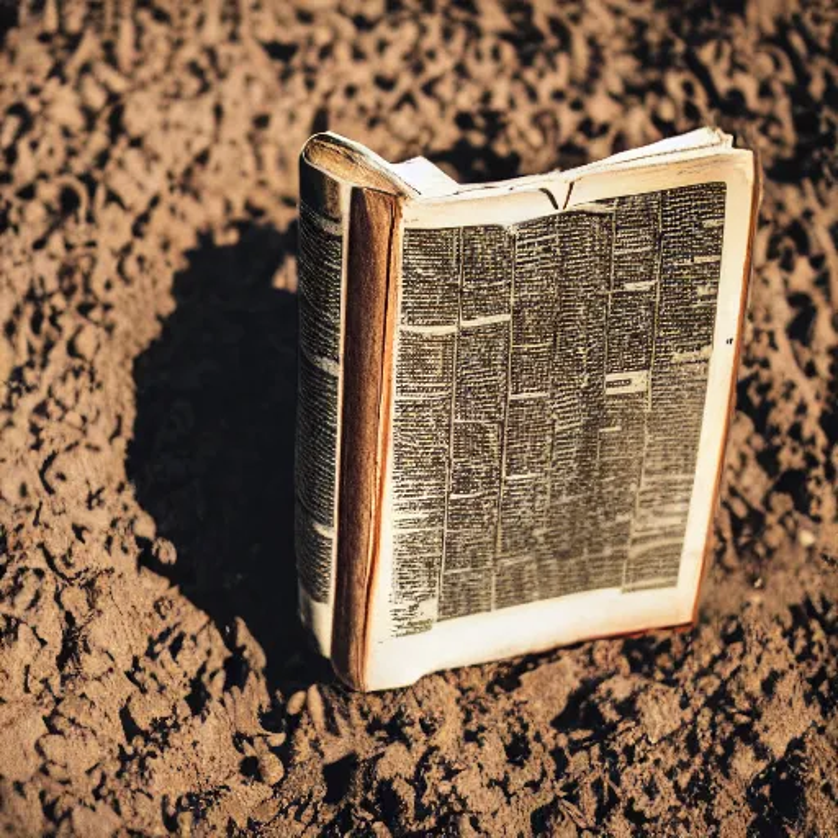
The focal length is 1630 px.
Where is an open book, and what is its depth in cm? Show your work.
Pixel: (513, 400)
Opposite edges: (385, 684), (621, 154)
Apparent size = sqrt((621 - 385)^2 + (684 - 154)^2) = 580 px
Actual size ≈ 23.1 cm
Distance = focal length * actual size / apparent size = 1630 * 23.1 / 580 = 64.9 cm
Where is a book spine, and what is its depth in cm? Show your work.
Pixel: (362, 419)
Opposite edges: (352, 684), (377, 193)
Apparent size = sqrt((377 - 352)^2 + (684 - 193)^2) = 492 px
Actual size ≈ 18.9 cm
Distance = focal length * actual size / apparent size = 1630 * 18.9 / 492 = 62.6 cm
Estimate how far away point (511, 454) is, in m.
0.66
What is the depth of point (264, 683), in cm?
69.0
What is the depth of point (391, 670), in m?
0.68
